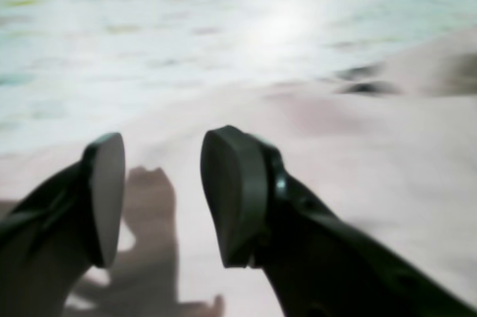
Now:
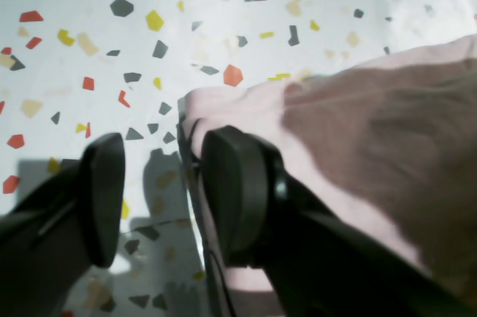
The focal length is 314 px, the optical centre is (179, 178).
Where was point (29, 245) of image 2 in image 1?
on the gripper
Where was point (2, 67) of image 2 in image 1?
out of view
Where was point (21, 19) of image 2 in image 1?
out of view
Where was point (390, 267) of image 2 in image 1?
on the gripper
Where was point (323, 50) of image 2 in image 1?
[73, 117]
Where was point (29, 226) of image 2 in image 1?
on the gripper
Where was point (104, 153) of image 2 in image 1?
on the gripper
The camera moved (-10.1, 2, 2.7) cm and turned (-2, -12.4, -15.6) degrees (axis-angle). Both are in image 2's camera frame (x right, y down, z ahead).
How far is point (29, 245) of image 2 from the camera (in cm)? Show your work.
In image 1: it moves with the camera, so can't triangulate
Estimated depth ≈ 6.7 cm
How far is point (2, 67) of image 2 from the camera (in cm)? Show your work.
In image 1: out of view, so can't triangulate
Estimated depth ≈ 19.2 cm
